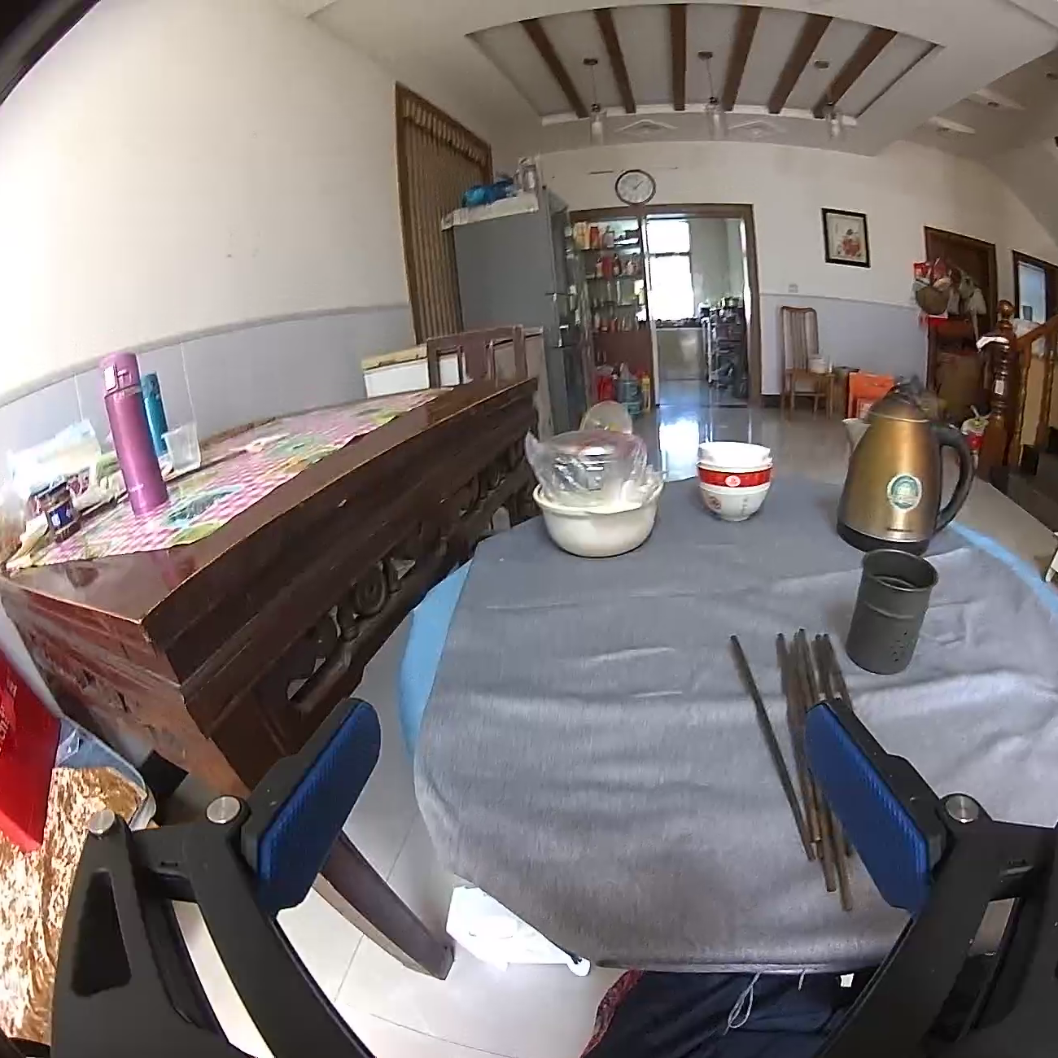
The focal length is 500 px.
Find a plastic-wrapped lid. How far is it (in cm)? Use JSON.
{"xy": [583, 468], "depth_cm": 64.7}
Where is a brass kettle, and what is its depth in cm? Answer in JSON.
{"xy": [891, 494], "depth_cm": 60.0}
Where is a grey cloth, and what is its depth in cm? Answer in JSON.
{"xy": [597, 780], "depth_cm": 36.5}
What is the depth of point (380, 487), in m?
0.549
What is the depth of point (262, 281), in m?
1.299
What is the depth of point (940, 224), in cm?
320.9
